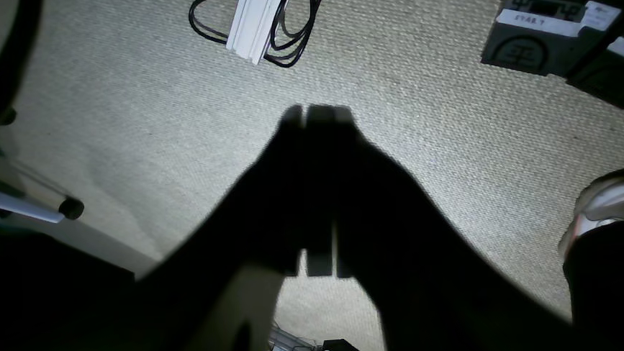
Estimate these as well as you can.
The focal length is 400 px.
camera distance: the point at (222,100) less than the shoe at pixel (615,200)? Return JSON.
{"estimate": false}

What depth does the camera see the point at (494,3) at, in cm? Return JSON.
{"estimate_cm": 51.6}

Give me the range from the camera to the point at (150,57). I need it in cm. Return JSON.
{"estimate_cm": 80.5}

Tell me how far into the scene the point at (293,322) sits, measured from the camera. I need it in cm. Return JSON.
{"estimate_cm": 155.8}

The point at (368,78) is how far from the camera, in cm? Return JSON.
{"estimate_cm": 66.5}

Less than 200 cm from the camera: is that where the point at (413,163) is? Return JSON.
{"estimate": true}

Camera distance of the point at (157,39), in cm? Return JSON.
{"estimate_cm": 76.9}

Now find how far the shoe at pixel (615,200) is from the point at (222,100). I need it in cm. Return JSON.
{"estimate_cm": 73.7}

